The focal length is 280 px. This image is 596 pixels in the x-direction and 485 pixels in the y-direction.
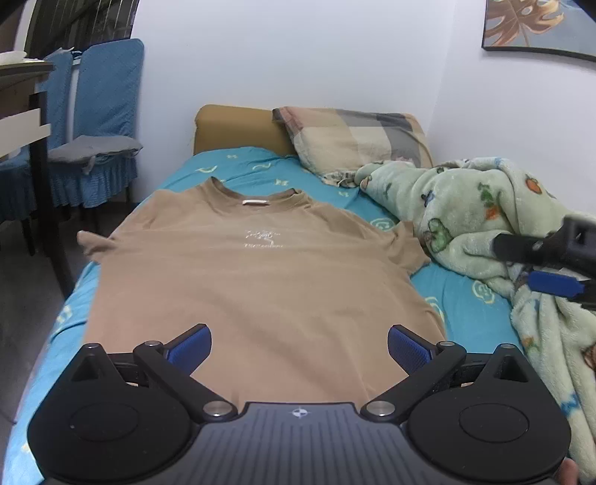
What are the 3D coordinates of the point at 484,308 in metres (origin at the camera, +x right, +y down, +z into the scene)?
(0.366, 0.124, 0.447)

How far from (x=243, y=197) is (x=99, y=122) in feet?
3.354

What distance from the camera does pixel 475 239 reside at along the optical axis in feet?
1.712

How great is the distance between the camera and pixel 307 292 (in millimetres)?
369

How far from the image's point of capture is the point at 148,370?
0.072 metres

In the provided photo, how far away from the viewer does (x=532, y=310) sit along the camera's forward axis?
37.2cm

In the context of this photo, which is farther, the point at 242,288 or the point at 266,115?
the point at 266,115

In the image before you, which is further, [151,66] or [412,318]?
[151,66]

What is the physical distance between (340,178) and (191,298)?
2.400ft

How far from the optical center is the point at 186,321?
292mm

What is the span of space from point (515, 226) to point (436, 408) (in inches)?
23.86

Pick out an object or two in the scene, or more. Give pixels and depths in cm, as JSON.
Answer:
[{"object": "blue bedsheet", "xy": [458, 294], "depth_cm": 47.8}, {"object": "tan T-shirt", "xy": [260, 283], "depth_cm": 36.9}, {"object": "rumpled fleece blanket", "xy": [484, 208], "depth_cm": 50.7}, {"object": "green blanket", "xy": [465, 208], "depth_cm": 52.8}, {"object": "checked pillow", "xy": [354, 137], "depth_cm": 101.5}]

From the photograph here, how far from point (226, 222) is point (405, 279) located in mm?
342

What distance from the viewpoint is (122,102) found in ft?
3.214

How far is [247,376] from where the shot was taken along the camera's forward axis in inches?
9.77

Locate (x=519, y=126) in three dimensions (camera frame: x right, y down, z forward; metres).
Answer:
(0.801, -0.441, 0.708)

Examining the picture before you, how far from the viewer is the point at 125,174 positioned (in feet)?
3.405

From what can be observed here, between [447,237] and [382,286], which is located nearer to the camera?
[382,286]
